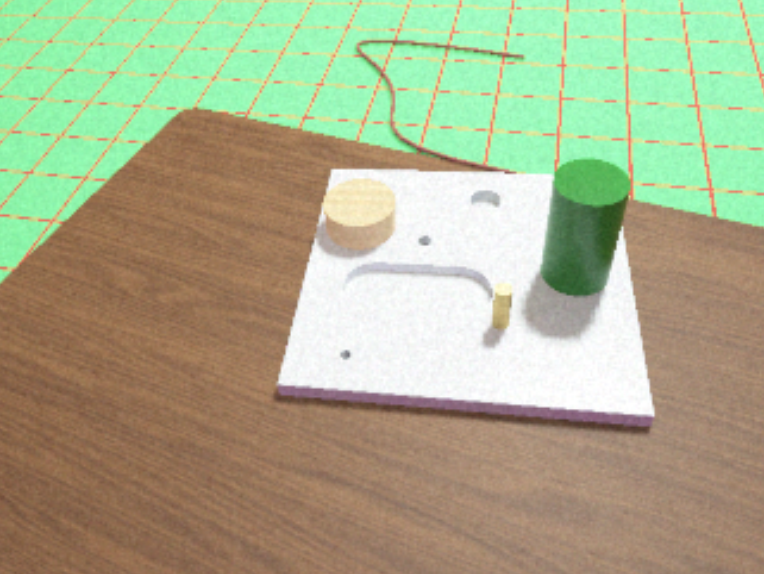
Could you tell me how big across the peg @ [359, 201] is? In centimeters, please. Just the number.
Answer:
4.6
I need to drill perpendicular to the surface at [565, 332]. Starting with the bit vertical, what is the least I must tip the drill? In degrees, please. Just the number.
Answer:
0
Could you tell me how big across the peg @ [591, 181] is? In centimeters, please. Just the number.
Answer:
3.9
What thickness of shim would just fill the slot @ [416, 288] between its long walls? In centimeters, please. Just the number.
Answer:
3.9
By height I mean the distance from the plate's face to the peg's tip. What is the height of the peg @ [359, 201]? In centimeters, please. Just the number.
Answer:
2.0
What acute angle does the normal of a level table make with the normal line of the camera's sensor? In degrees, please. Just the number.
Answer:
43
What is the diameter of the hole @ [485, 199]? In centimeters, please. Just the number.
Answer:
2.0
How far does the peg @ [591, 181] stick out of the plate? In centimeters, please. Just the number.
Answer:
6.8
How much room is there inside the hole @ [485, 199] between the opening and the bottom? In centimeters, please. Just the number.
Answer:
0.8
